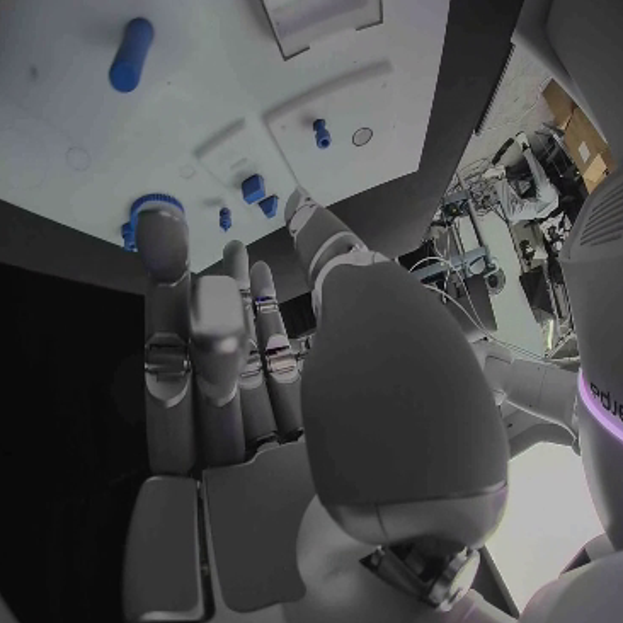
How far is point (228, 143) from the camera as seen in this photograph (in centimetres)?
17.1

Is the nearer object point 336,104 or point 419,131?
point 336,104

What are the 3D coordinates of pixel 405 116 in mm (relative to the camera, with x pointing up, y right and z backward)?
(163, 98, -193)

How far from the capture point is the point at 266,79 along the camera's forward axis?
13.3 centimetres

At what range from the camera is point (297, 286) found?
0.619m

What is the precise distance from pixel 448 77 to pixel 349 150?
12.2cm

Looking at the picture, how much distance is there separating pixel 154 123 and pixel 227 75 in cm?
6.4

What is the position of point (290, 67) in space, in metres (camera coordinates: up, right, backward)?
(0.142, -0.017, -0.130)

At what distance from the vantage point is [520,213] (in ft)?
5.643

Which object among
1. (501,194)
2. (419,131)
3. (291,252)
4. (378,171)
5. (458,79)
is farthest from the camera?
(501,194)

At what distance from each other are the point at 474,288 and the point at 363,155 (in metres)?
1.500

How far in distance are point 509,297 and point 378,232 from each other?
3.163 meters

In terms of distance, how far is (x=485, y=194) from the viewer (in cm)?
208.4

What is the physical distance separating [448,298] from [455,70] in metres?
1.365

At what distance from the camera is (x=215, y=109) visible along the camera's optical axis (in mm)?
141

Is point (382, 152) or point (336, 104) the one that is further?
point (382, 152)

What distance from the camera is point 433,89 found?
165mm

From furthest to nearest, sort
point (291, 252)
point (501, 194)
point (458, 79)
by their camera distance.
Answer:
point (501, 194) > point (291, 252) > point (458, 79)

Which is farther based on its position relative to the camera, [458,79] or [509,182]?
[509,182]

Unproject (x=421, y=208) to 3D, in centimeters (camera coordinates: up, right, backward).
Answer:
(16.4, 21.8, -40.6)

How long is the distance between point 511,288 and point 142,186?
357.5cm

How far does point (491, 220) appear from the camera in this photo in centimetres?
244.0

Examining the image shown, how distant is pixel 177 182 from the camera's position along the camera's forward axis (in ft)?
0.626
